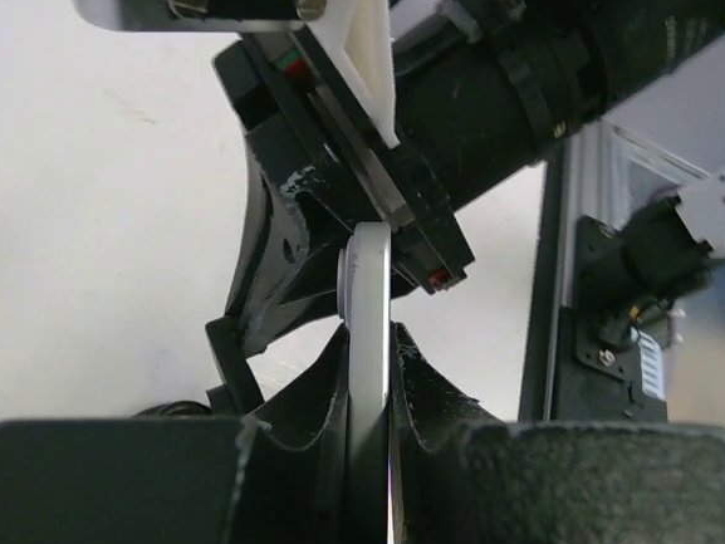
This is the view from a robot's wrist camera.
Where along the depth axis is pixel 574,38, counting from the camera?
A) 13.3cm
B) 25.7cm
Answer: A
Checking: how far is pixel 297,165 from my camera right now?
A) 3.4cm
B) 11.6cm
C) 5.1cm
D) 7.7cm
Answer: B
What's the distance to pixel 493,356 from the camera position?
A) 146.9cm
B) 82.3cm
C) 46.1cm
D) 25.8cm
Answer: C
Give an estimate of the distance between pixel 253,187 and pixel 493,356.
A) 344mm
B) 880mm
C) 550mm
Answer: A
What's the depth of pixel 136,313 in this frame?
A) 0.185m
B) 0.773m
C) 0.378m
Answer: C
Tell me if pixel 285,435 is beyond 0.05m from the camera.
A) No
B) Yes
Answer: B
